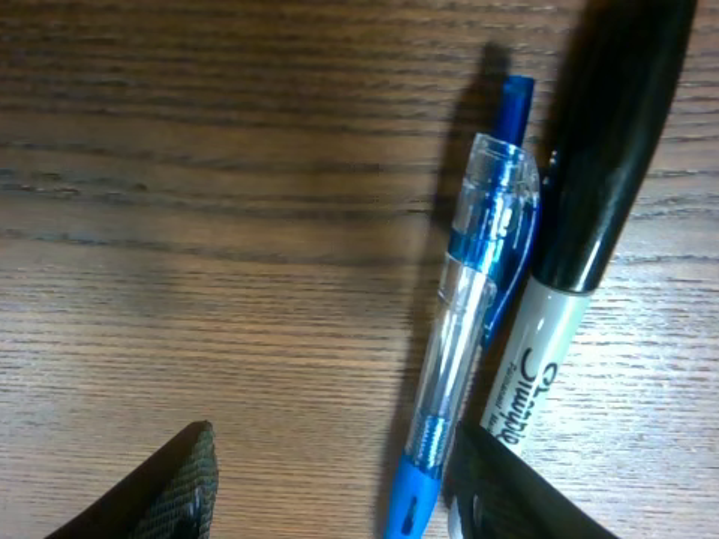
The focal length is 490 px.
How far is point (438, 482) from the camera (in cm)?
12.4
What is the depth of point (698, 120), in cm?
8.8
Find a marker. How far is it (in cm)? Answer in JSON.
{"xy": [619, 99], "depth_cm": 7.8}
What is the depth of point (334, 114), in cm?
9.1
